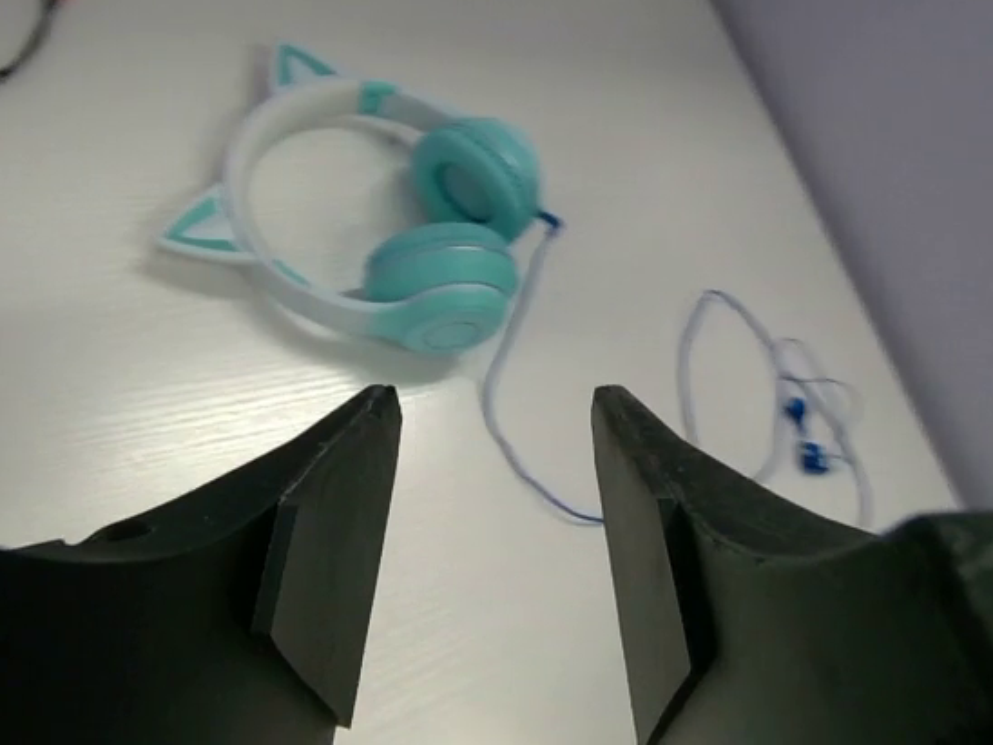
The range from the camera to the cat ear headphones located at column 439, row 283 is 377 mm.
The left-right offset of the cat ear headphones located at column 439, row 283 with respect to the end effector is 36 mm left.
